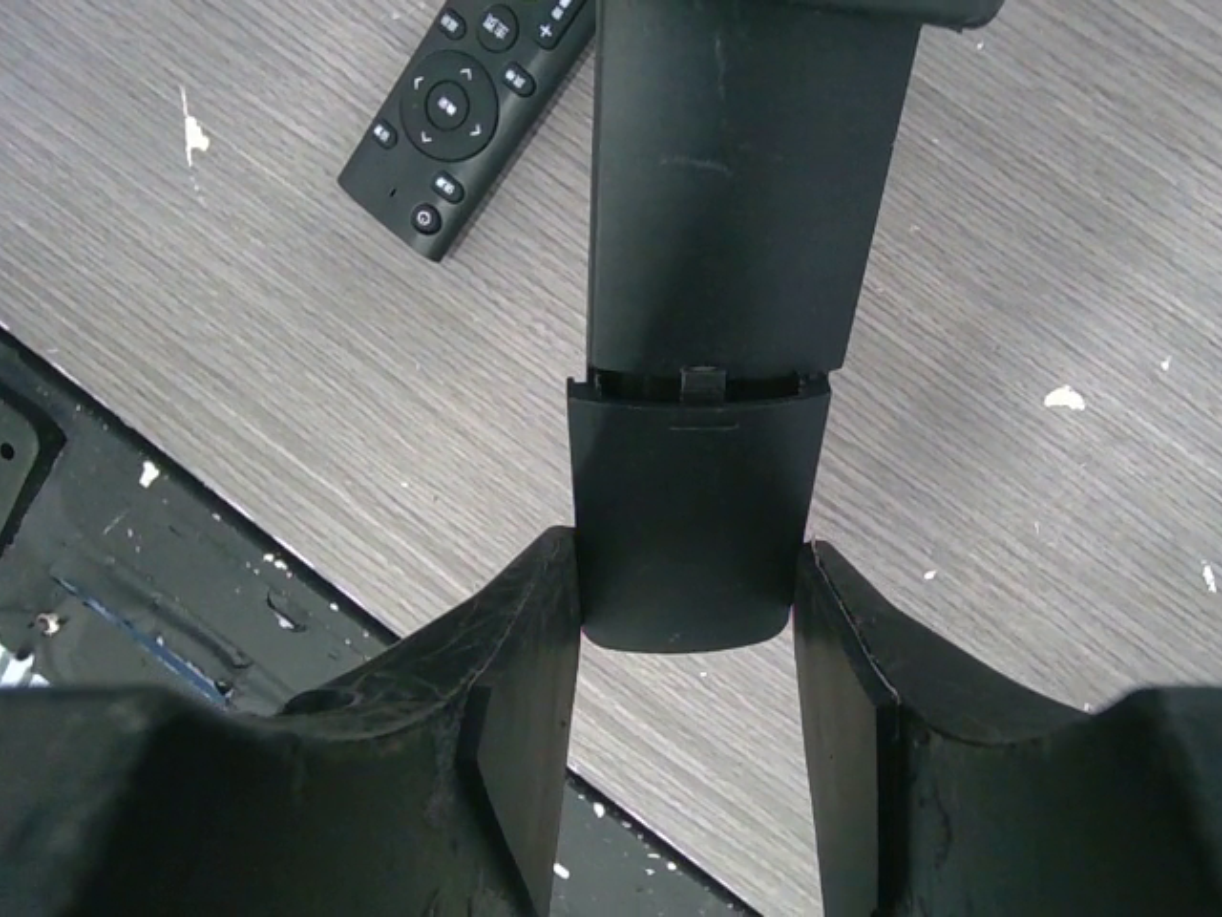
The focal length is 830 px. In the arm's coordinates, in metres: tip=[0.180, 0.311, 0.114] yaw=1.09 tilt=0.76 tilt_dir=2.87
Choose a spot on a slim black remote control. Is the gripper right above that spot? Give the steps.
Slim black remote control: pixel (485, 75)
Going straight down, the gripper lands at: (690, 554)
Error right in the picture: about -0.075 m
Error up in the picture: about 0.112 m
Picture right, in the arm's axes = (cos(yaw), sin(yaw)) = (cos(1.09), sin(1.09)) = (0.462, 0.887)
Picture up, in the arm's axes = (-sin(yaw), cos(yaw)) = (-0.887, 0.462)
Move = error right * picture right + error up * picture up = -0.075 * (0.462, 0.887) + 0.112 * (-0.887, 0.462) = (-0.134, -0.015) m
Goal = tip + move = (0.180, 0.311) + (-0.134, -0.015) = (0.046, 0.296) m
Length of the move = sqrt((-0.134)^2 + (-0.015)^2) = 0.135 m
Lined up (within 0.02 m)? 0.135 >= 0.02, so no
